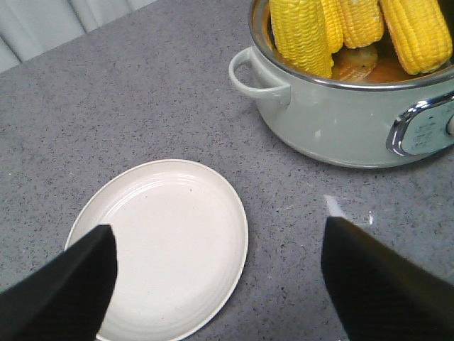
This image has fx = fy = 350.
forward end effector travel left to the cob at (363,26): 298 mm
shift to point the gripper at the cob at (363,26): 159 mm right, 61 mm up
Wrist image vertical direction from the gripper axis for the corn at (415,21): up
